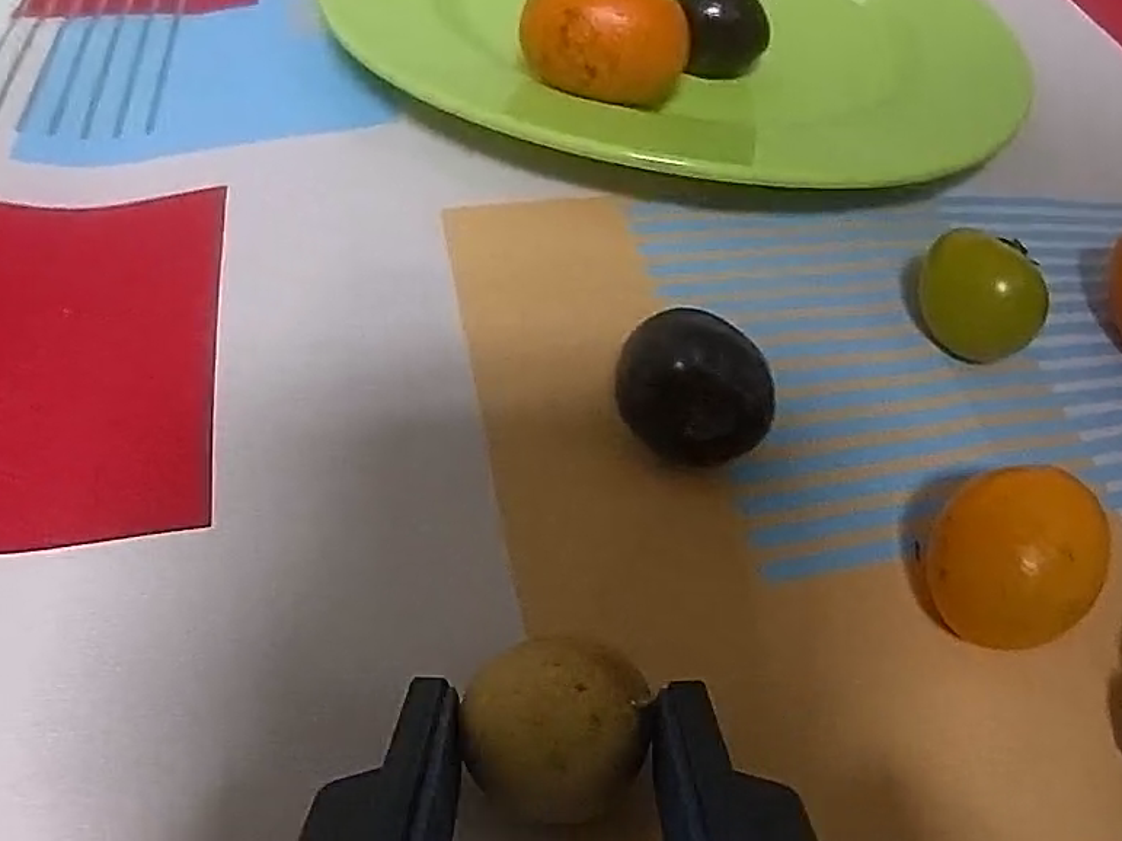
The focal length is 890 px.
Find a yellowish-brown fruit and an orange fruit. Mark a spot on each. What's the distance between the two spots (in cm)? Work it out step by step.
Yellowish-brown fruit: pixel (555, 725), depth ≈ 10.8 cm
Orange fruit: pixel (1019, 559), depth ≈ 12.5 cm
Offset across the image ≈ 7.4 cm
Depth offset = 12.5 - 10.8 = 1.7 cm
Total distance = √(offset across the image² + depth offset²) = √(7.4² + 1.7²) = 7.6 cm
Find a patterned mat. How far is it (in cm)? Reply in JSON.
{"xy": [29, 365], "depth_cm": 15.7}
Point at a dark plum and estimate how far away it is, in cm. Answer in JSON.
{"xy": [725, 25], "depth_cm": 21.1}
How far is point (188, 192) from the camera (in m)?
0.193
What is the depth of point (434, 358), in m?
0.169
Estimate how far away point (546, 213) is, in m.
0.195
